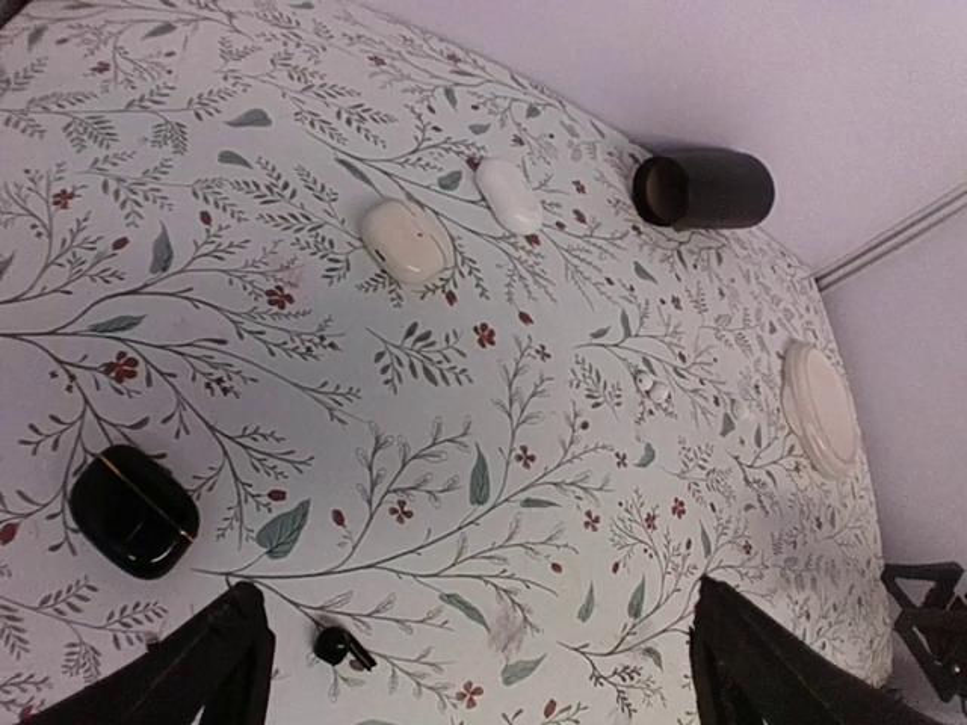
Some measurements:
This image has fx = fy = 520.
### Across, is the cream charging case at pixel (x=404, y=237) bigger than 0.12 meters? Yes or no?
No

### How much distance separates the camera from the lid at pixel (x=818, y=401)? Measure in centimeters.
The depth is 52.3 centimeters.

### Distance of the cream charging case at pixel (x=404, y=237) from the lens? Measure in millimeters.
Approximately 288 millimeters.

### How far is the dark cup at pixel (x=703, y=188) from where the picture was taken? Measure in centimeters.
Approximately 45.9 centimeters.

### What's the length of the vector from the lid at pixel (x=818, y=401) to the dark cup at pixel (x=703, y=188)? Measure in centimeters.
29.3 centimeters or so.

